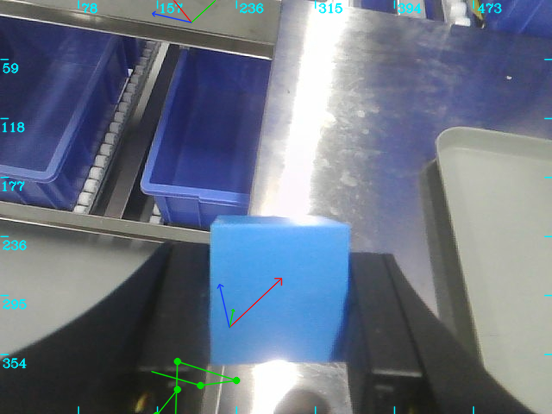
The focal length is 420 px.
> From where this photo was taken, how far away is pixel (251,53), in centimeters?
approx. 63.2 centimeters
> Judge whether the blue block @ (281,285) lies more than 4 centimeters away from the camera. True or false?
true
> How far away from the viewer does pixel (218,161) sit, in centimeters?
approx. 108.8 centimeters
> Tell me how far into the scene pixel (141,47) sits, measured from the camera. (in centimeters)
approx. 133.0 centimeters
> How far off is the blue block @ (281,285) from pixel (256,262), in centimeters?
approx. 0.8 centimeters
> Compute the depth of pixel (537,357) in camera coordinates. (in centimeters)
approx. 25.9 centimeters
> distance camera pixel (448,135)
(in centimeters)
approx. 36.6 centimeters
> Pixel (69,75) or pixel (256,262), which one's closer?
pixel (256,262)
